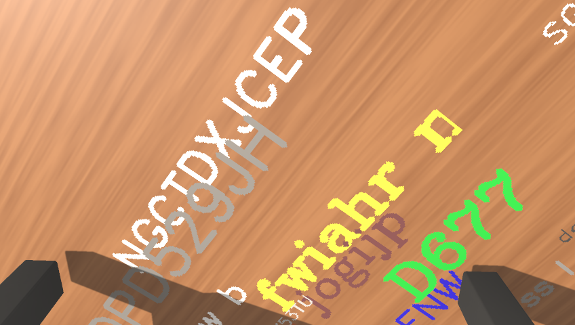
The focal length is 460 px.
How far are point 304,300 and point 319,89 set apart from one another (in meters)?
0.06

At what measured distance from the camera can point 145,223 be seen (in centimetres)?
13.0

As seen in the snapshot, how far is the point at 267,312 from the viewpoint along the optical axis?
0.14m

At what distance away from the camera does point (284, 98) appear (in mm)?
114

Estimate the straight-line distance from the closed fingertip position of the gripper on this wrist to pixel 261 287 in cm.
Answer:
1.0

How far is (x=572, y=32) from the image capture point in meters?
0.10

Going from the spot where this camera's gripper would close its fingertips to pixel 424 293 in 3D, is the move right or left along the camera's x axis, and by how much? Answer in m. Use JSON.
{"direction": "right", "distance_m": 0.047}

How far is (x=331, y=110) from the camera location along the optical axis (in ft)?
0.37

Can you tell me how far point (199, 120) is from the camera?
11.7cm

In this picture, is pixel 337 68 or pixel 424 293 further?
pixel 424 293

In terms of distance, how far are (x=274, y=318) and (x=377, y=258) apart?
0.122ft

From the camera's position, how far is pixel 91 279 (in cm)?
13.8

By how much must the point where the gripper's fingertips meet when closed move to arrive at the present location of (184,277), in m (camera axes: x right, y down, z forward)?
(-0.023, 0.001, 0.010)

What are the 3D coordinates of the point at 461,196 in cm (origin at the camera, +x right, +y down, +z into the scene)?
(4.6, 0.9, 12.1)

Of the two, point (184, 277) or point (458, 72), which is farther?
point (184, 277)

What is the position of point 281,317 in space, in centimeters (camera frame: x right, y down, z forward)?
(-0.2, 4.7, 14.0)

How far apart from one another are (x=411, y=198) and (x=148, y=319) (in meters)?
0.09

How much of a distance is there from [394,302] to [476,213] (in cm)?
3.6

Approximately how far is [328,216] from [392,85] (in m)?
0.04

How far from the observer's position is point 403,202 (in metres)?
0.12

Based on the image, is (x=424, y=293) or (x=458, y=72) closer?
(x=458, y=72)

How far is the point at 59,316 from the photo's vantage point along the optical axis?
0.475ft

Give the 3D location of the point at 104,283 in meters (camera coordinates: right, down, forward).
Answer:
(-0.055, 0.036, 0.139)

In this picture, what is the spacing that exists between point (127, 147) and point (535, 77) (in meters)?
0.10
